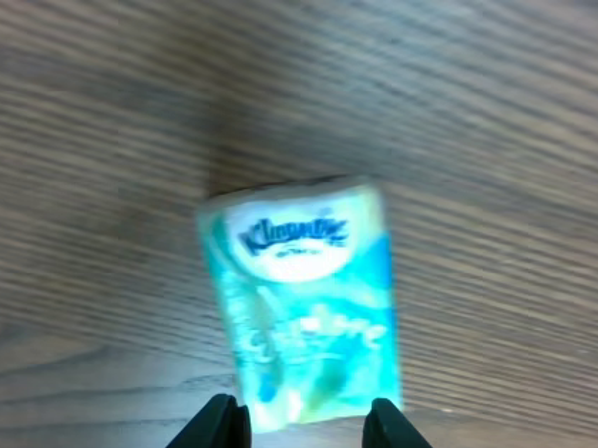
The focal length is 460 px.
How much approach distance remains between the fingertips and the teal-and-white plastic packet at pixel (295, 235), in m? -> 0.046 metres from the fingertips.
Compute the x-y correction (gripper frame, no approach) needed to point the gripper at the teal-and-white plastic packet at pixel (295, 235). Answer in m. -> Move the gripper 0.001 metres to the left and 0.022 metres up.
